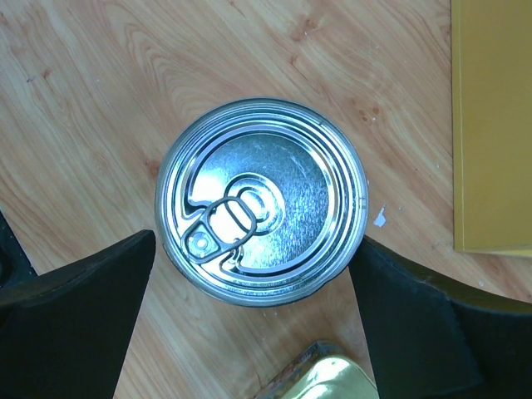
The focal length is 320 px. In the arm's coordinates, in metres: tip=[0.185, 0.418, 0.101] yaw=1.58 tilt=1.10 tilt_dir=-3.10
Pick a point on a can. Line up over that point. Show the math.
Can: at (261, 195)
Spot straight below the gripper: (249, 239)
Offset right in the picture ≈ 0.007 m
Offset up in the picture ≈ 0.015 m
Picture right, in the arm's axes = (cos(yaw), sin(yaw)) = (cos(1.58), sin(1.58)) = (-0.009, 1.000)
Picture up, in the arm's axes = (-sin(yaw), cos(yaw)) = (-1.000, -0.009)
Move = offset right · picture right + offset up · picture up = 0.007 · (-0.009, 1.000) + 0.015 · (-1.000, -0.009) = (-0.015, 0.007) m
Goal = tip + move = (0.185, 0.418) + (-0.015, 0.007) = (0.170, 0.425) m
Distance to move = √((-0.015)² + 0.007²) = 0.017 m
Already lined up (within 0.02 m)? 0.017 < 0.02, so yes
